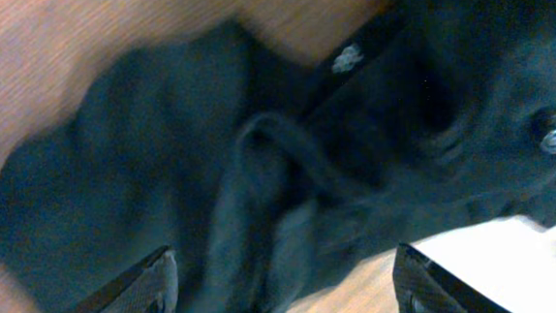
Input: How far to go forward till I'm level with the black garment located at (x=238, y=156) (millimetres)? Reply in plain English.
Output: The forward distance from the fingertips along the tool axis to the black garment located at (x=238, y=156) is 112 mm.
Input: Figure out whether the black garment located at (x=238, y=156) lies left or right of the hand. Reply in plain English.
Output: The lateral correction needed for the black garment located at (x=238, y=156) is to the left.
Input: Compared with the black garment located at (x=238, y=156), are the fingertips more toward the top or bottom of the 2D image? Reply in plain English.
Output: The fingertips are nearer the bottom of the 2D image than the black garment located at (x=238, y=156).
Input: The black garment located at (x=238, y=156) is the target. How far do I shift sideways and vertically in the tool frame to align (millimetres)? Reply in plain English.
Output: Aligning the claw with the black garment located at (x=238, y=156) in the gripper's own frame takes 31 mm to the left and 22 mm down.
